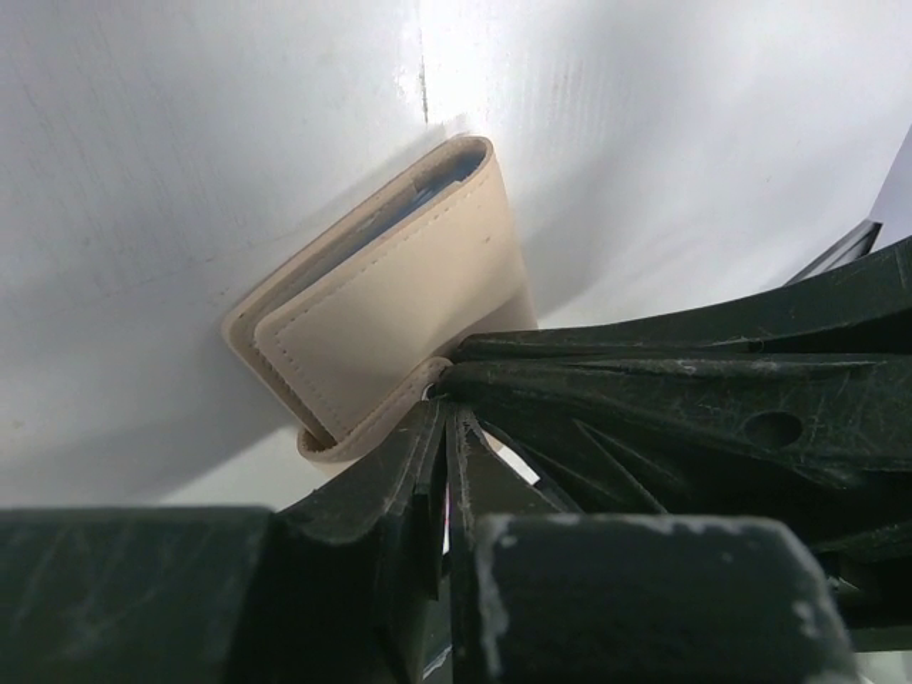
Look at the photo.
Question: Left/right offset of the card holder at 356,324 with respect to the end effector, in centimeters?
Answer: Left 2.0 cm.

